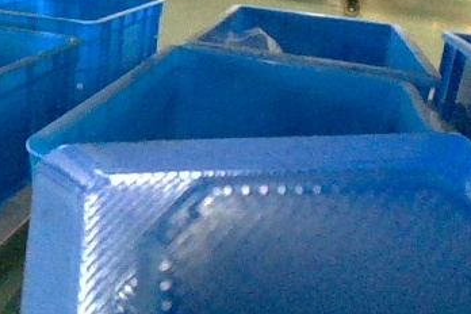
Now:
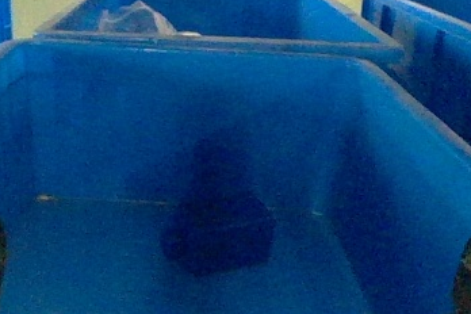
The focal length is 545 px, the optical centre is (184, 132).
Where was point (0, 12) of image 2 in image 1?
[152, 26]
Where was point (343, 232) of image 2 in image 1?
hidden
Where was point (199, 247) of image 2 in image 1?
hidden
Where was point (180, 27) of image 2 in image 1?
[286, 49]
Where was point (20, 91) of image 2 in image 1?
[174, 77]
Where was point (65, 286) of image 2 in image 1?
hidden
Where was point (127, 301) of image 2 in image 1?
hidden
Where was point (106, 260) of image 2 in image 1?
hidden
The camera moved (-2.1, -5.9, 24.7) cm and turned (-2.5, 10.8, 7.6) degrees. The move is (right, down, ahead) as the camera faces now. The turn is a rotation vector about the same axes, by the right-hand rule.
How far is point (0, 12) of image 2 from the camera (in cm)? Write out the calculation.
Match in image 1: (152, 26)
Lens distortion: small
Corrected for the turn = (152, 26) rotated by (2.5, -10.8, -7.6) degrees = (30, 10)
Disparity in x = 30 - 0 = 30 px
Pixels from centre = 30 - 184 = -154 px
Depth = (focal length * move right - pixels from centre * move ahead) / disparity = (545 * (-2.1) - (-154) * 24.7) / 30 = (-1144.5 - (-3803.8)) / 30 = 2659.3 / 30 = 88.6 cm
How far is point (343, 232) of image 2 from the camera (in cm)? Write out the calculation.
Match in image 1: hidden, so can't triangulate
Estimated depth ~ 47.6 cm
